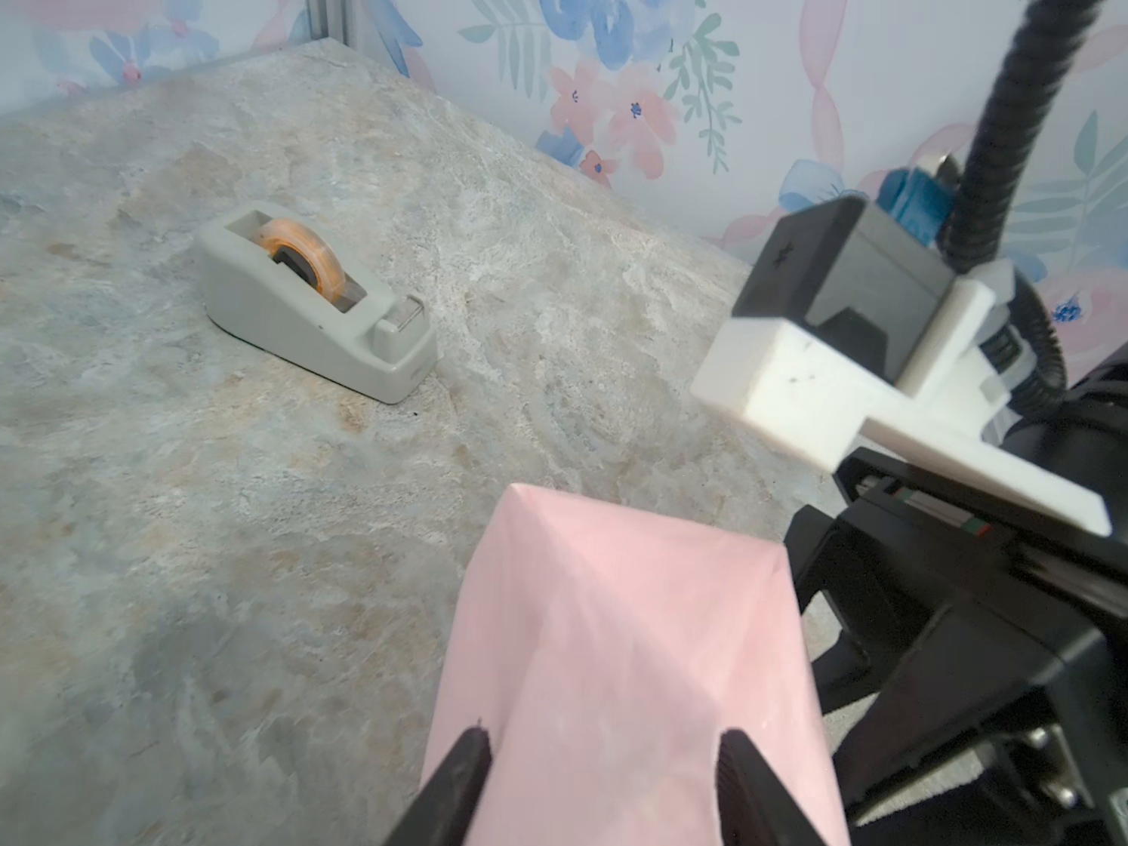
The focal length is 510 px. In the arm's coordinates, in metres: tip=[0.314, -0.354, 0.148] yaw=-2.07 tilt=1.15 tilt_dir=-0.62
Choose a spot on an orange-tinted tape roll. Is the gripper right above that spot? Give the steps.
Orange-tinted tape roll: pixel (282, 234)
Going straight down, the gripper lands at: (504, 831)
Gap right in the image ≈ -0.151 m
Gap up in the image ≈ 0.231 m
Image right, in the arm's axes = (cos(yaw), sin(yaw)) = (cos(-2.07), sin(-2.07)) = (-0.479, -0.878)
Image up, in the arm's axes = (-sin(yaw), cos(yaw)) = (0.878, -0.479)
Move = gap right · image right + gap up · image up = -0.151 · (-0.479, -0.878) + 0.231 · (0.878, -0.479) = (0.275, 0.022) m
Goal = tip + move = (0.314, -0.354) + (0.275, 0.022) = (0.589, -0.332) m
Length of the move = √(0.275² + 0.022²) = 0.276 m
Lined up (within 0.02 m)? 0.276 ≥ 0.02, so no
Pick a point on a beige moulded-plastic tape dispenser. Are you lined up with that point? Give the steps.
Beige moulded-plastic tape dispenser: pixel (292, 293)
Going straight down, the gripper lands at: (504, 831)
Gap right in the image ≈ -0.142 m
Gap up in the image ≈ 0.211 m
Image right, in the arm's axes = (cos(yaw), sin(yaw)) = (cos(-2.07), sin(-2.07)) = (-0.479, -0.878)
Image up, in the arm's axes = (-sin(yaw), cos(yaw)) = (0.878, -0.479)
Move = gap right · image right + gap up · image up = -0.142 · (-0.479, -0.878) + 0.211 · (0.878, -0.479) = (0.253, 0.024) m
Goal = tip + move = (0.314, -0.354) + (0.253, 0.024) = (0.567, -0.330) m
Length of the move = √(0.253² + 0.024²) = 0.254 m
Lined up (within 0.02 m)? 0.254 ≥ 0.02, so no
